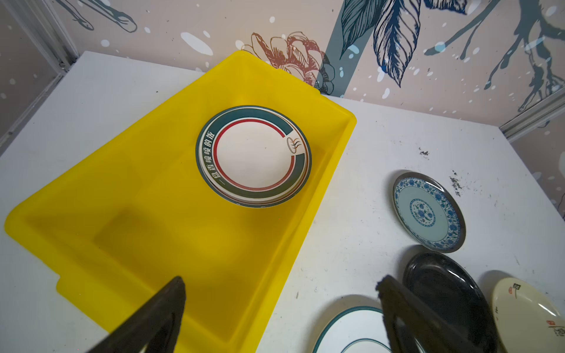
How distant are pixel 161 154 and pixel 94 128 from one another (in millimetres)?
144

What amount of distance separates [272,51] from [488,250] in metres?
0.58

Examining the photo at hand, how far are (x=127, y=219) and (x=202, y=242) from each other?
0.11 metres

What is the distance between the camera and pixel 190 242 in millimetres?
280

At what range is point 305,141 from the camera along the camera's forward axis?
37.8cm

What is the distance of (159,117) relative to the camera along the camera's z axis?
0.871ft

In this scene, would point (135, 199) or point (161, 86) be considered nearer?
point (135, 199)

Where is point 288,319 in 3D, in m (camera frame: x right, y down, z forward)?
(0.010, 0.182, 0.263)

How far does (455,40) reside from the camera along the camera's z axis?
43.7 cm

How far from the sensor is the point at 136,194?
28.9cm

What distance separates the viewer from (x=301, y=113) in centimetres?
38.8

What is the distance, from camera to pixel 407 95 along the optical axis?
1.783ft

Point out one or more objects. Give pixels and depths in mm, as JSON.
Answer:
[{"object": "yellow plastic bin", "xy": [171, 233], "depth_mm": 279}]

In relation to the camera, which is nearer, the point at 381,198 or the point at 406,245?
the point at 406,245

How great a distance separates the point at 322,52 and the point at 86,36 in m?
0.49

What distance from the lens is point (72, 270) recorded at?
16.7 centimetres

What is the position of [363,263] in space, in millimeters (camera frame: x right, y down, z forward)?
(133, 137, 321)

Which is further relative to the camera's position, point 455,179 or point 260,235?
point 455,179
